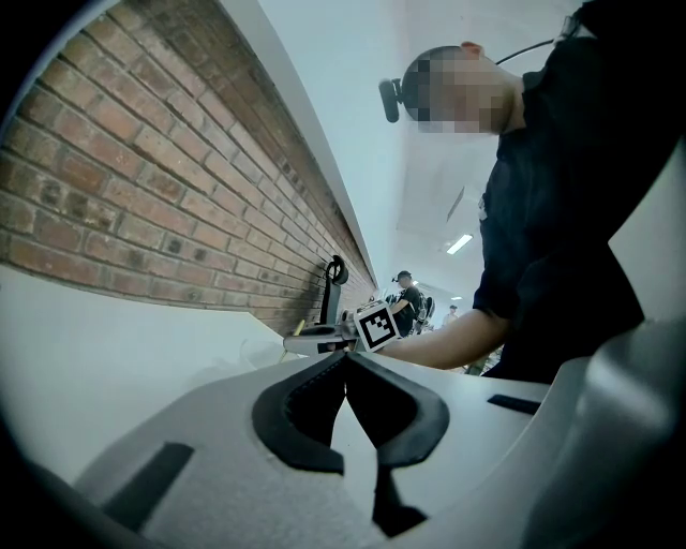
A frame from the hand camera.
Tell me how far into the scene the point at [353, 346] sits, measured from the camera.
A: 0.26 metres
B: 0.15 metres
Answer: A
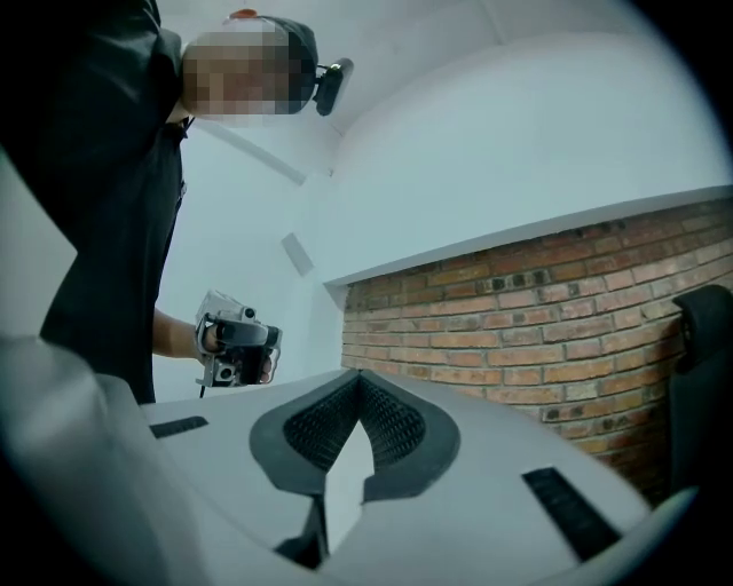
Tell me how far into the scene the point at [259, 210] sits, measured from the camera.
A: 0.84 metres
B: 0.43 metres
C: 1.63 metres
D: 3.18 metres
Answer: A
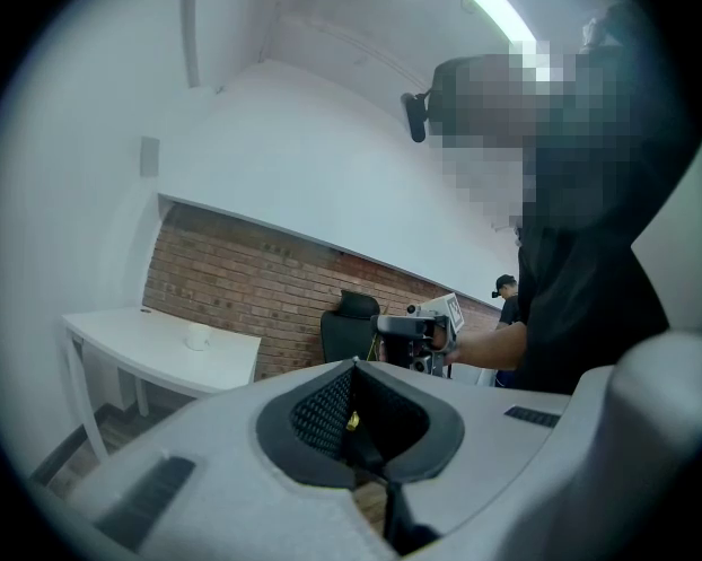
Tell me how far into the scene the point at [217, 245] sits, measured from the camera.
A: 0.89 metres
B: 0.25 metres
C: 0.47 metres
D: 1.66 metres
Answer: A
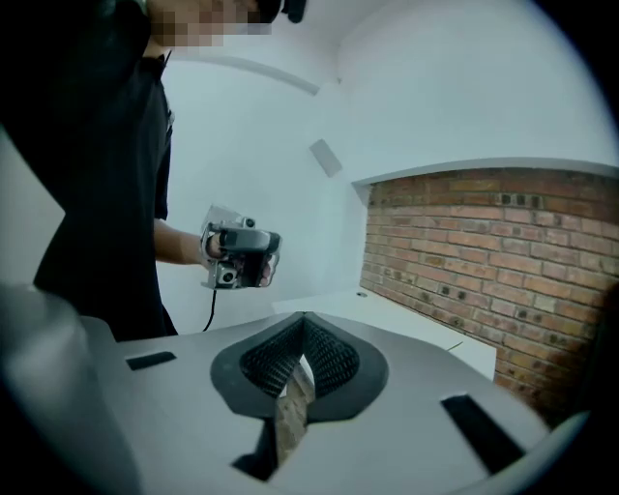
Tell me how far into the scene the point at [306, 305] sits, measured from the camera.
A: 0.25 metres
B: 0.68 metres
C: 0.41 metres
Answer: B
